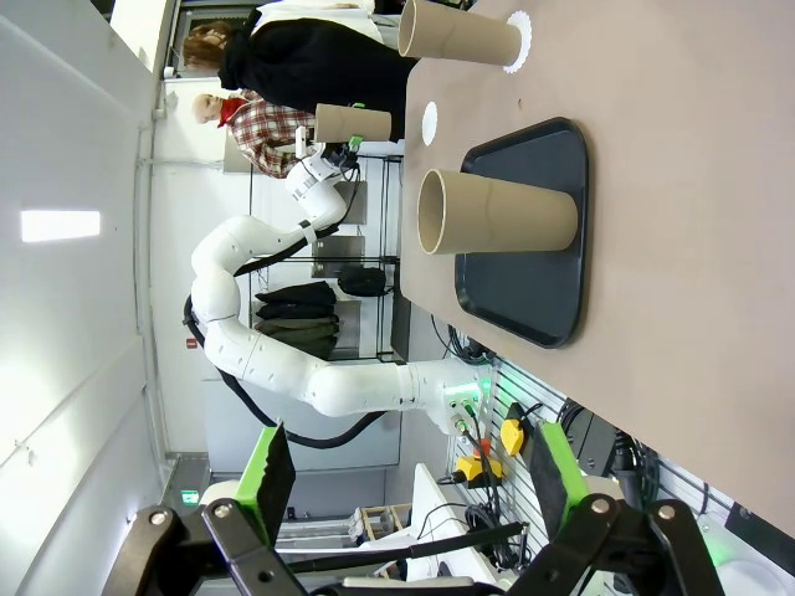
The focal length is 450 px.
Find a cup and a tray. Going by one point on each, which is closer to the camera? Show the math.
Cup: pixel (467, 211), depth ≈ 40.6 cm
Tray: pixel (526, 292), depth ≈ 56.4 cm
Comparison: 40.6 < 56.4
Closer: cup
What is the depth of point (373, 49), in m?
1.676
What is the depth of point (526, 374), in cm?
83.0
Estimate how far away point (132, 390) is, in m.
3.496
